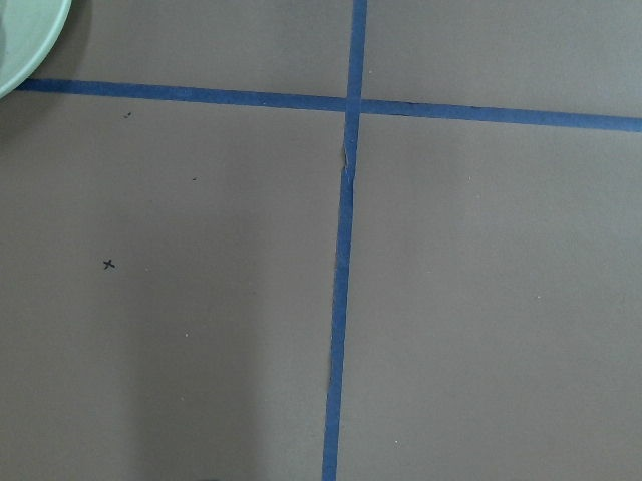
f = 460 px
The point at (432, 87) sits 33.7 cm from the camera.
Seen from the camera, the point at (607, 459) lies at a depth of 34.1 cm.
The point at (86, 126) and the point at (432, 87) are 25.1 cm apart.
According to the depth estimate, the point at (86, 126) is 33.1 cm from the camera.
